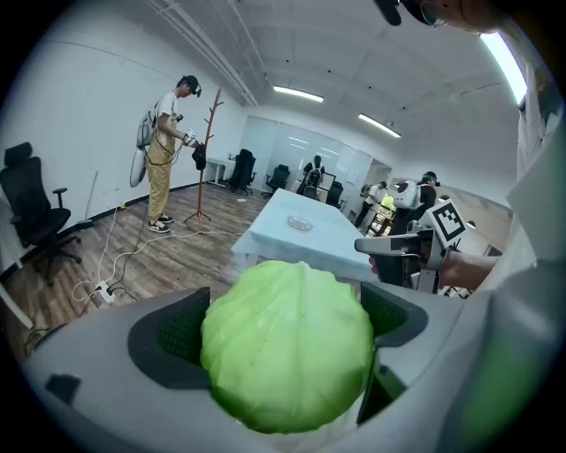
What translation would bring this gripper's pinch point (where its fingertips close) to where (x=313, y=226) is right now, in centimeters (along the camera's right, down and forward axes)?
(15.8, -4.9, 67.1)

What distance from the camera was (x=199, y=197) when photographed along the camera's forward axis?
5.094ft

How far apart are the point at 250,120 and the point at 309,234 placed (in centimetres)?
461.8

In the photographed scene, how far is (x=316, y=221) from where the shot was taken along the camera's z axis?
0.923 metres

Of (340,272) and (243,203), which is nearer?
(340,272)

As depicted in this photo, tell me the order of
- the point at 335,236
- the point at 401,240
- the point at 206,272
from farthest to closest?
the point at 206,272
the point at 335,236
the point at 401,240

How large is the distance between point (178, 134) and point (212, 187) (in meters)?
2.430

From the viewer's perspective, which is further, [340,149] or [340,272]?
[340,149]

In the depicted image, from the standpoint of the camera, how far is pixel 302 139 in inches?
149.75

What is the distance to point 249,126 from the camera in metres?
3.660

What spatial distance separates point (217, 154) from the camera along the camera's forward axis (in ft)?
10.657

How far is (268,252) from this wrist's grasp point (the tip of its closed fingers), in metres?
0.525

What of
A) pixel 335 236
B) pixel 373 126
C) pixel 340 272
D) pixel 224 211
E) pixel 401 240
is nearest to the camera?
pixel 401 240

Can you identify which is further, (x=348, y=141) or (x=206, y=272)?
(x=348, y=141)

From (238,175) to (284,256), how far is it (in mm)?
3050

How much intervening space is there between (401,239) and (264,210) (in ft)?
2.392

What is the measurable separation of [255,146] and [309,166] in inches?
83.23

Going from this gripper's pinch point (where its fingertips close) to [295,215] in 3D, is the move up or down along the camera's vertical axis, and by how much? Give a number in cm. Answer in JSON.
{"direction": "up", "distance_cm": 12.1}

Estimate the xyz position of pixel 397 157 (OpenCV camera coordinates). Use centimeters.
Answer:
(408.1, -245.8, 372.8)

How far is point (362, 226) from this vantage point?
13.403 ft

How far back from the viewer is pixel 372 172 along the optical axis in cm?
430.2

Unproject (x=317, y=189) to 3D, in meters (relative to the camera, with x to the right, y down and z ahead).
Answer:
(0.769, -0.865, 3.150)

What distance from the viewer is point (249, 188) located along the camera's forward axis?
14.278ft

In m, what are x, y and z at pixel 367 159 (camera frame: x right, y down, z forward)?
(2.840, -2.277, 3.950)

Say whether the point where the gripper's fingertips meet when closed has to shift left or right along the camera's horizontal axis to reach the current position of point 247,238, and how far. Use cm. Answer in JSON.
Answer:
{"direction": "left", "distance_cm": 18.1}

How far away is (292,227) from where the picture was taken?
0.724 meters

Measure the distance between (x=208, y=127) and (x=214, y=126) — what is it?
222.2cm
